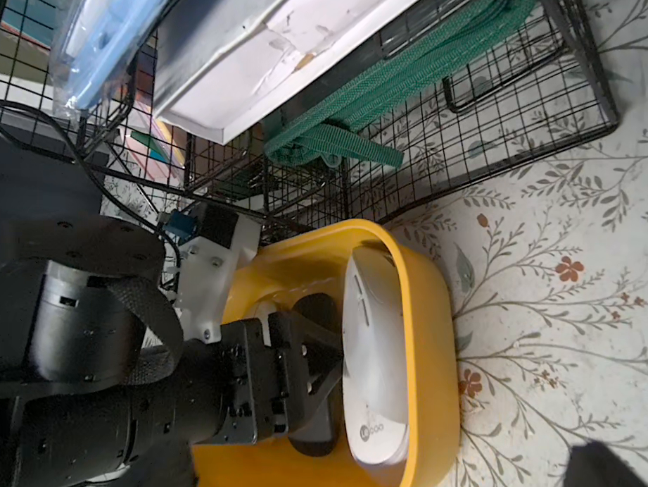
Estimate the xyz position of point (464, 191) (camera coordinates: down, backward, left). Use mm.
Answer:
(-35, -323, -100)

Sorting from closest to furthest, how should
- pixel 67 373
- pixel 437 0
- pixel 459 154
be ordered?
pixel 437 0 → pixel 67 373 → pixel 459 154

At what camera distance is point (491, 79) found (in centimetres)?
31.3

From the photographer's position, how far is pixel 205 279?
33.0 centimetres

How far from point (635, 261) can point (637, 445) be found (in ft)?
0.280

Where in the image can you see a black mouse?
(314,309)

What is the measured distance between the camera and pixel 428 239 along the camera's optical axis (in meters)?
0.341

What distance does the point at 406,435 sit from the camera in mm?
300

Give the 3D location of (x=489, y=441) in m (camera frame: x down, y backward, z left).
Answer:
(0.110, -0.287, -0.101)

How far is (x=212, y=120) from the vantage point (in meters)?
0.247

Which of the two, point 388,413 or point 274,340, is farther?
point 274,340

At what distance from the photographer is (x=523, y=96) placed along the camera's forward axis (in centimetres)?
29.6

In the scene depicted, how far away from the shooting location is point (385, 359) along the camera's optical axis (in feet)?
0.934

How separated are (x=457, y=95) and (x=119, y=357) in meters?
0.262

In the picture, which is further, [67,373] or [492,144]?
[492,144]

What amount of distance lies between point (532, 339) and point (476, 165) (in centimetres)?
11.4

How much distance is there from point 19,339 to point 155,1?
13.9 centimetres

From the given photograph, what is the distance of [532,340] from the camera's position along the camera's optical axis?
0.898ft
